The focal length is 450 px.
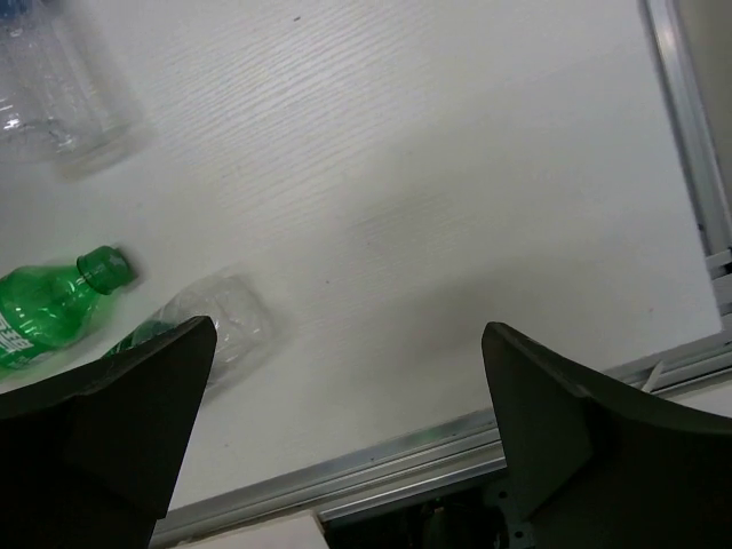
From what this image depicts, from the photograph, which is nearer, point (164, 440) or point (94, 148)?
point (164, 440)

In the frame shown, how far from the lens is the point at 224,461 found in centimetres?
36.8

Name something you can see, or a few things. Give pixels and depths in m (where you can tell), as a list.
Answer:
- dark-green-label bottle (217, 326)
- green bottle (52, 303): 0.299 m

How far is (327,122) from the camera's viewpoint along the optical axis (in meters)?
0.295

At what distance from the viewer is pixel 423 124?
290 millimetres

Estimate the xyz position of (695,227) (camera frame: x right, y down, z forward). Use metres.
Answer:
(0.219, -0.036, 0.295)

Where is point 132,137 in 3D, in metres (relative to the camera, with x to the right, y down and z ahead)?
(-0.162, -0.099, 0.306)

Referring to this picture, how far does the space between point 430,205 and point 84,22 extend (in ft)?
0.845

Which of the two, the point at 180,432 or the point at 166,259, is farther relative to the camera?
the point at 166,259

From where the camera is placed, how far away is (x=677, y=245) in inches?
11.74

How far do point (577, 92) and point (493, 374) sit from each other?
0.225 metres

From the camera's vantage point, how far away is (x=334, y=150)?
29.9 cm

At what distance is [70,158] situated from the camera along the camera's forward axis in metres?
0.313

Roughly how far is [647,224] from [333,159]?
0.215m

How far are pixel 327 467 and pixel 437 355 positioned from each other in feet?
0.436

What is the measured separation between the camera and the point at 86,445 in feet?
0.273

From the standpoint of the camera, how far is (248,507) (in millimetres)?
384

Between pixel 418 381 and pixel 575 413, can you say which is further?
pixel 418 381
